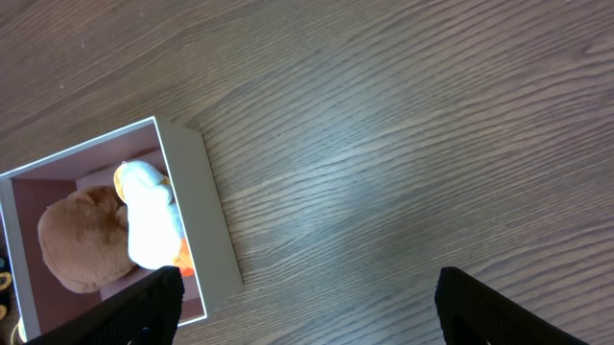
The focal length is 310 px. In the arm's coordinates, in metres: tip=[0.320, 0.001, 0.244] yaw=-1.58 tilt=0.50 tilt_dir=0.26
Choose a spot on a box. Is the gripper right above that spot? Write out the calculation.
Box: pixel (33, 186)
Where the gripper would land: (339, 215)
Offset right in the picture ~ -0.342 m
Offset up in the picture ~ 0.031 m
Picture right, in the arm's axes = (cos(yaw), sin(yaw)) = (cos(-1.58), sin(-1.58)) = (-0.009, -1.000)
Picture up, in the arm's axes = (-sin(yaw), cos(yaw)) = (1.000, -0.009)
Move = offset right * picture right + offset up * picture up = -0.342 * (-0.009, -1.000) + 0.031 * (1.000, -0.009) = (0.034, 0.342) m
Goal = tip + move = (0.320, 0.001) + (0.034, 0.342) = (0.354, 0.343) m
Length of the move = sqrt(0.034**2 + 0.342**2) = 0.344 m
Lined up (within 0.02 m)? 0.344 >= 0.02, so no
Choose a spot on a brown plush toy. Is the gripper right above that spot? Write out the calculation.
Brown plush toy: pixel (83, 220)
Where the gripper would land: (339, 215)
Offset right in the picture ~ -0.257 m
Offset up in the picture ~ -0.004 m
Picture right, in the arm's axes = (cos(yaw), sin(yaw)) = (cos(-1.58), sin(-1.58)) = (-0.009, -1.000)
Picture up, in the arm's axes = (-sin(yaw), cos(yaw)) = (1.000, -0.009)
Move = offset right * picture right + offset up * picture up = -0.257 * (-0.009, -1.000) + (-0.004) * (1.000, -0.009) = (-0.002, 0.257) m
Goal = tip + move = (0.320, 0.001) + (-0.002, 0.257) = (0.318, 0.258) m
Length of the move = sqrt((-0.002)**2 + 0.257**2) = 0.257 m
Lined up (within 0.02 m)? 0.257 >= 0.02, so no
